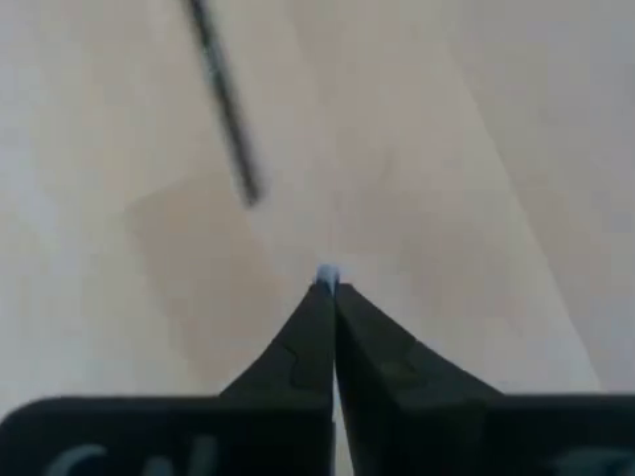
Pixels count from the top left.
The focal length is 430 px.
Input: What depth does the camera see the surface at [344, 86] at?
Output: 0.161 m
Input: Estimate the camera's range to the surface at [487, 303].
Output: 0.163 m
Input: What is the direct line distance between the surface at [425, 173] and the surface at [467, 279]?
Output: 0.043 m
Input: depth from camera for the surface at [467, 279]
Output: 0.163 m
